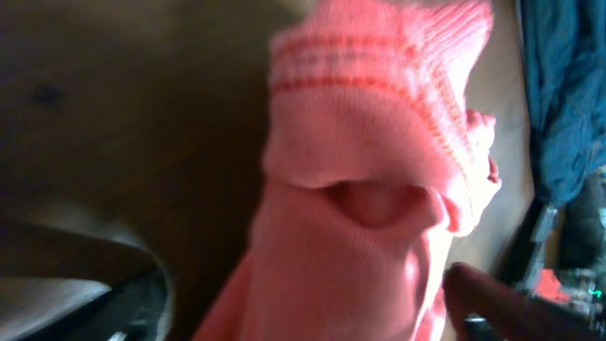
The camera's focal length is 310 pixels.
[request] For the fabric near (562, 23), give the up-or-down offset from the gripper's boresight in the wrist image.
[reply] 7.1 cm up relative to the gripper axis.
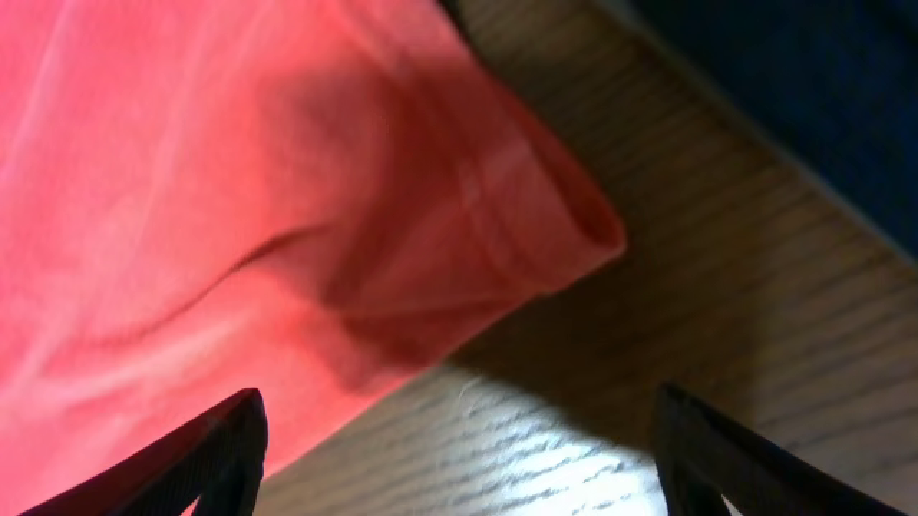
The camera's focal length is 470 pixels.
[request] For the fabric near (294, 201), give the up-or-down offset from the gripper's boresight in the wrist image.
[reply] 3.2 cm up relative to the gripper axis.
